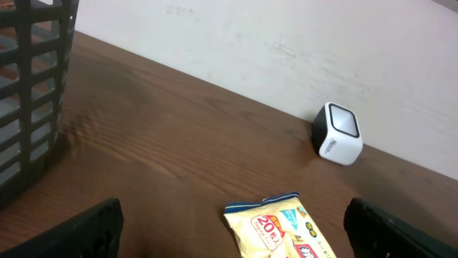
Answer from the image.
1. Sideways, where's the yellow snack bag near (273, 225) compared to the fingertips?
1.9 in right, more or less.
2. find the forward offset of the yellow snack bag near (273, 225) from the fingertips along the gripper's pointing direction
I'd say 4.6 in.
